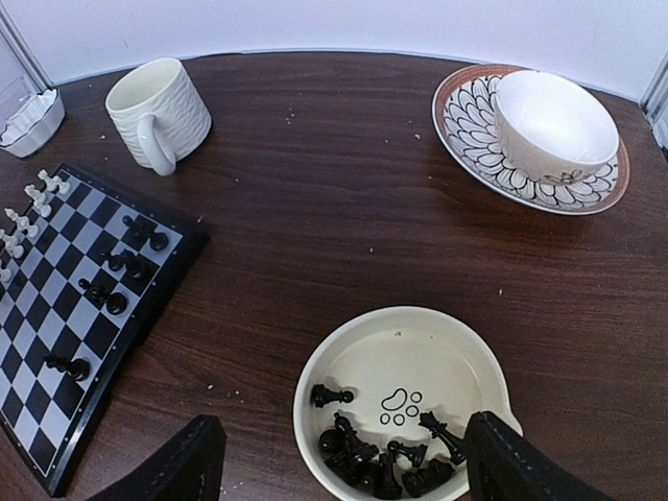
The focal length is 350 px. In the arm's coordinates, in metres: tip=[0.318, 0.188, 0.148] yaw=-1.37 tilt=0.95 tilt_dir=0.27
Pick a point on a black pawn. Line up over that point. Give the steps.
Black pawn: pixel (453, 443)
Where the gripper would land: (365, 436)
Gap right in the image ≈ 0.053 m
Gap up in the image ≈ -0.009 m
Image right, in the arm's axes = (cos(yaw), sin(yaw)) = (cos(-1.37), sin(-1.37)) = (0.199, -0.980)
Image up, in the arm's axes = (-sin(yaw), cos(yaw)) = (0.980, 0.199)
Move = gap right × image right + gap up × image up = 0.053 × (0.199, -0.980) + (-0.009) × (0.980, 0.199) = (0.002, -0.054) m
Target = tip + move = (0.318, 0.188) + (0.002, -0.054) = (0.320, 0.134) m
Length of the move = √(0.002² + (-0.054)²) = 0.054 m
Lined up already (within 0.02 m)? 0.054 ≥ 0.02, so no
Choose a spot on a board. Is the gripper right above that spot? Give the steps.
Board: pixel (49, 411)
Where the gripper would land: (365, 436)
Gap right in the image ≈ -0.267 m
Gap up in the image ≈ -0.012 m, after correcting for the viewing angle (in raw pixels, the point is above the landing spot)
Image right, in the arm's axes = (cos(yaw), sin(yaw)) = (cos(-1.37), sin(-1.37)) = (0.199, -0.980)
Image up, in the arm's axes = (-sin(yaw), cos(yaw)) = (0.980, 0.199)
Move = gap right × image right + gap up × image up = -0.267 × (0.199, -0.980) + (-0.012) × (0.980, 0.199) = (-0.065, 0.259) m
Target = tip + move = (0.318, 0.188) + (-0.065, 0.259) = (0.253, 0.447) m
Length of the move = √((-0.065)² + 0.259²) = 0.267 m
Lined up (within 0.02 m)? 0.267 ≥ 0.02, so no
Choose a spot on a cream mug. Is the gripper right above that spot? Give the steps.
Cream mug: pixel (161, 117)
Where the gripper would land: (365, 436)
Gap right in the image ≈ -0.180 m
Gap up in the image ≈ 0.262 m
Image right, in the arm's axes = (cos(yaw), sin(yaw)) = (cos(-1.37), sin(-1.37)) = (0.199, -0.980)
Image up, in the arm's axes = (-sin(yaw), cos(yaw)) = (0.980, 0.199)
Move = gap right × image right + gap up × image up = -0.180 × (0.199, -0.980) + 0.262 × (0.980, 0.199) = (0.221, 0.229) m
Target = tip + move = (0.318, 0.188) + (0.221, 0.229) = (0.539, 0.417) m
Length of the move = √(0.221² + 0.229²) = 0.318 m
Lined up (within 0.02 m)? 0.318 ≥ 0.02, so no
